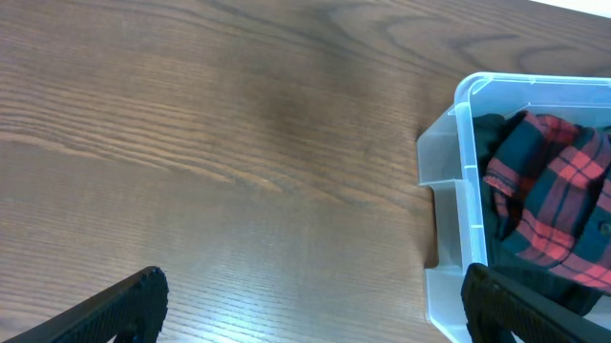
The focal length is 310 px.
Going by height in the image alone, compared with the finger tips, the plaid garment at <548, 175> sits higher.
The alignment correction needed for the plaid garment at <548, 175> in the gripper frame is 23.2 cm to the right and 6.1 cm down.
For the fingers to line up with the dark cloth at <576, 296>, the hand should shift 29.0 cm to the right.
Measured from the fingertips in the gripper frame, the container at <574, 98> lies 26.3 cm to the right, 0.4 cm up and 23.4 cm forward.
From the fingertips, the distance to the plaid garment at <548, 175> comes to 30.8 cm.
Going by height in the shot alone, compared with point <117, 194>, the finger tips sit lower.
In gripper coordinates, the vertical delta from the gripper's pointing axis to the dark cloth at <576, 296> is 19.5 cm down.
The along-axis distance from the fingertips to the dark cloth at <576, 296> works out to 16.8 cm.
